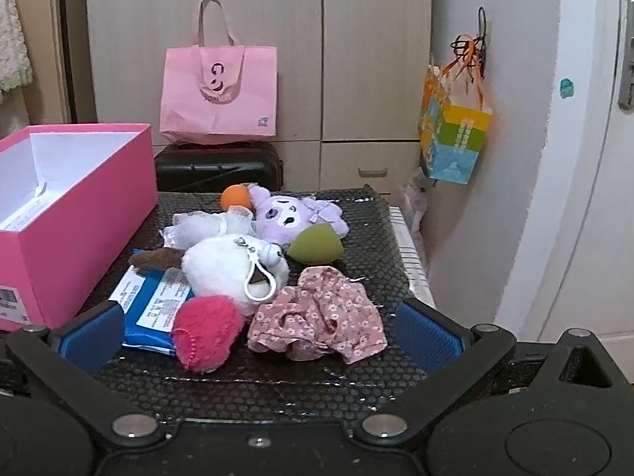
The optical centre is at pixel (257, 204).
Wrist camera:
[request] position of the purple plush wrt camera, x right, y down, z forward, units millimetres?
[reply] 38, 2, 449
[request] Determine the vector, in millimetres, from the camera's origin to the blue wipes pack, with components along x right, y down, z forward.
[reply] -91, 87, 346
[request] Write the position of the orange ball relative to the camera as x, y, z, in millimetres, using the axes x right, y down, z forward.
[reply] -24, -12, 479
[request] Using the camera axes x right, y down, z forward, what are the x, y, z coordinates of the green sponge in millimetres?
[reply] 56, 35, 402
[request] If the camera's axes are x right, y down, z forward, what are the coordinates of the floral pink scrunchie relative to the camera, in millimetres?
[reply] 47, 81, 302
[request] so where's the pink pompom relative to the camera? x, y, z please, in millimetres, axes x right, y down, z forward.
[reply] -37, 89, 289
